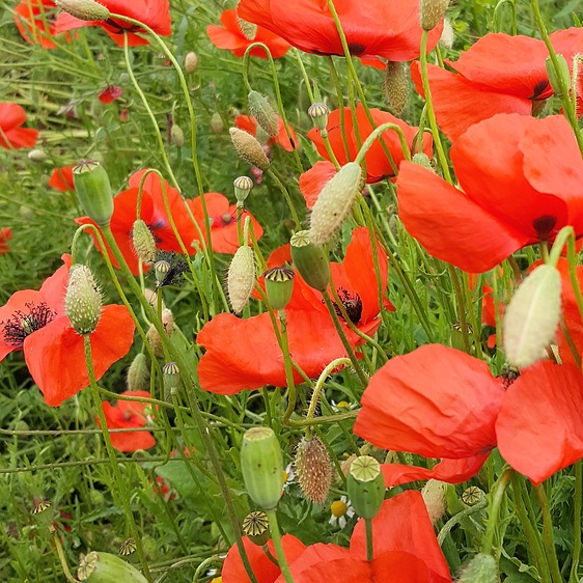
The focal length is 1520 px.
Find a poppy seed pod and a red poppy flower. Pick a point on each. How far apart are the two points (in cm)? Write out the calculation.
Poppy seed pod: at (532, 317), depth ≈ 30.2 cm
Red poppy flower: at (355, 16), depth ≈ 49.9 cm
Difference in the image plane ≈ 8.7 cm
Depth difference = 49.9 - 30.2 = 19.7 cm
Total distance = √(difference in the image plane² + depth difference²) = √(8.7² + 19.7²) = 21.5 cm
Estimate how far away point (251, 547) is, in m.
0.44
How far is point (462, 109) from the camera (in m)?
0.43
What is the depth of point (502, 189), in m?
0.35
